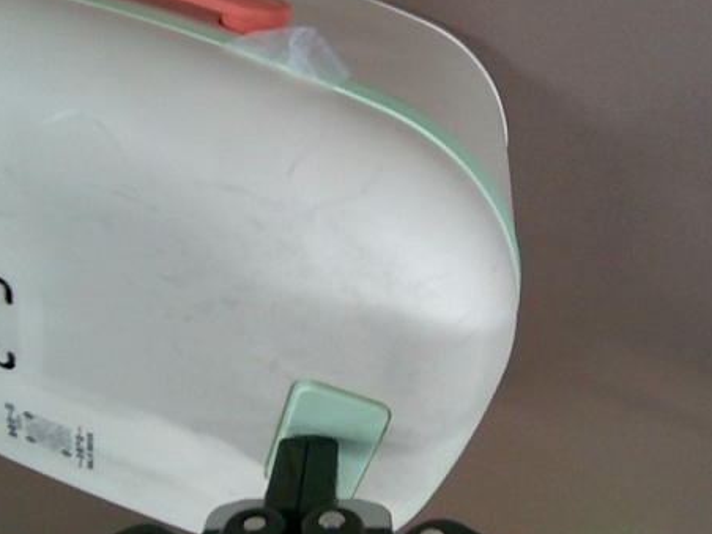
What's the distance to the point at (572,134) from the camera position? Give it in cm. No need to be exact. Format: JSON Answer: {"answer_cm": 29}
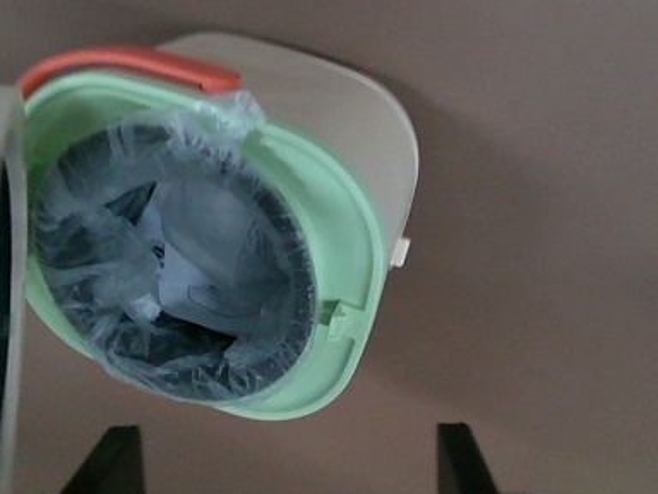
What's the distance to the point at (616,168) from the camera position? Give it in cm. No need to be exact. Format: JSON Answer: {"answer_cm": 40}
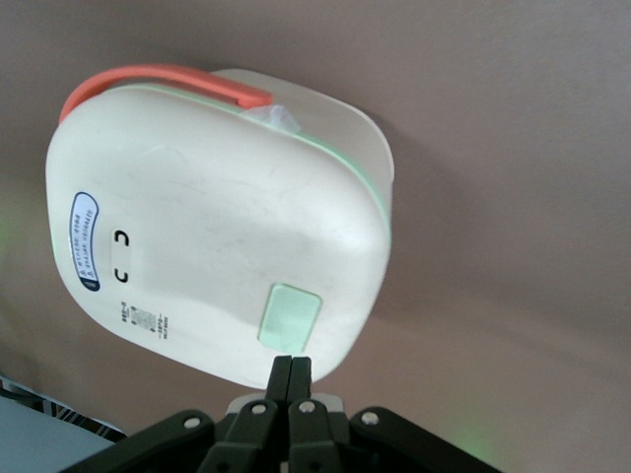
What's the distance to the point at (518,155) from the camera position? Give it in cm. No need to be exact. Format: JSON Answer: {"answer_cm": 31}
